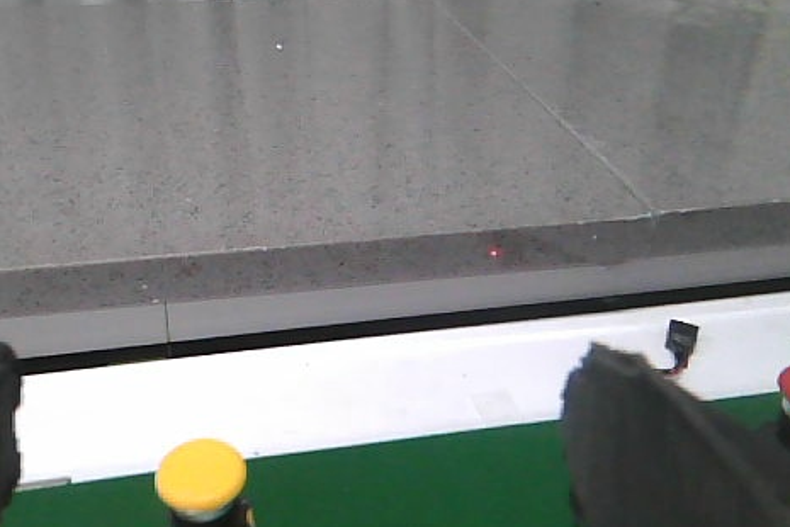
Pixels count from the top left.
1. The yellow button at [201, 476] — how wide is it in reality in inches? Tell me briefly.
Close to 1.5 inches.
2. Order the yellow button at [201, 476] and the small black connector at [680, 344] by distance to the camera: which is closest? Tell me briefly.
Going with the yellow button.
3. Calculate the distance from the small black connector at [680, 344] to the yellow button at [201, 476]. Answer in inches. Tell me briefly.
Roughly 17.3 inches in a straight line.
